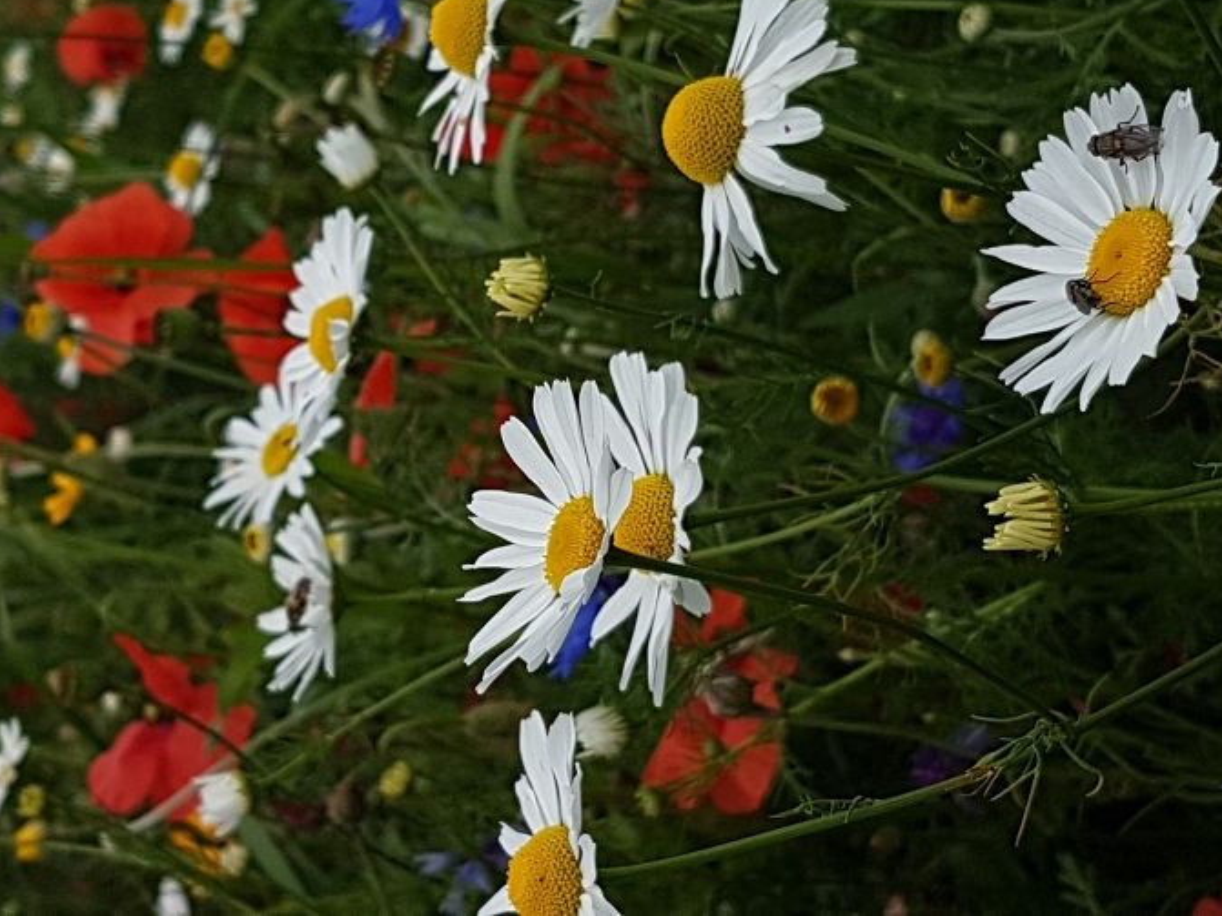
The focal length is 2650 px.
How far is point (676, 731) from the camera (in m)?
0.461
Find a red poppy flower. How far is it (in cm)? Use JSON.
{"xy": [122, 283], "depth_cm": 57.6}
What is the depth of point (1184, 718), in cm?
44.5
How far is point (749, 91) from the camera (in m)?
0.372
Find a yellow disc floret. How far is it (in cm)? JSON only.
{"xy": [705, 128], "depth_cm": 37.4}
